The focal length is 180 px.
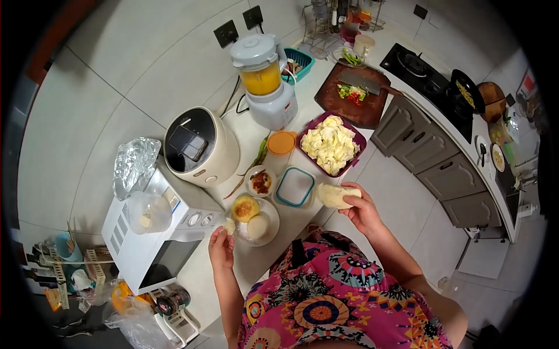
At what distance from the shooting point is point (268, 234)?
58.6 cm

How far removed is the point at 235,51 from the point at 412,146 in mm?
1241

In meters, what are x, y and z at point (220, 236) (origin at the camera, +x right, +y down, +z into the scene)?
(-0.142, 0.153, 0.406)

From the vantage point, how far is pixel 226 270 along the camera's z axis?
36.2 cm

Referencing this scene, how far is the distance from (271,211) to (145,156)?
18.66 inches

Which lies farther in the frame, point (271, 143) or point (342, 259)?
point (271, 143)

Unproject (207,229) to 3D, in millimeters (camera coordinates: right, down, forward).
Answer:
(-259, 202, 602)

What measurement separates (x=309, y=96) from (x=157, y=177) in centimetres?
67.9

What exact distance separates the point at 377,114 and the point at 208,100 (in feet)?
2.332

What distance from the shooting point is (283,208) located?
63.7 centimetres

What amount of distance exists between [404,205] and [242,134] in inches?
55.86

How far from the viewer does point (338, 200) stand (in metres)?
0.355

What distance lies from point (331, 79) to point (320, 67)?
4.36 inches

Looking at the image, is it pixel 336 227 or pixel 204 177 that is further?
pixel 336 227

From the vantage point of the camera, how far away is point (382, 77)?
726mm

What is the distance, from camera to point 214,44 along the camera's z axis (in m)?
0.470

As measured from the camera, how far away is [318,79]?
752 millimetres

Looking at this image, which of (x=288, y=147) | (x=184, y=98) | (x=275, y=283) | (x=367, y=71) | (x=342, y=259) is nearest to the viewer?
(x=342, y=259)

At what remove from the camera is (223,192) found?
2.220 ft

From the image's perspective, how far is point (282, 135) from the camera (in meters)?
0.675

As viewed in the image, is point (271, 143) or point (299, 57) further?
point (299, 57)

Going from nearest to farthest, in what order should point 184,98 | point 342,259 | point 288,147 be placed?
point 342,259
point 184,98
point 288,147

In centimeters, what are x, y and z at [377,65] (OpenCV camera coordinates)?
(54.6, -60.5, 74.6)
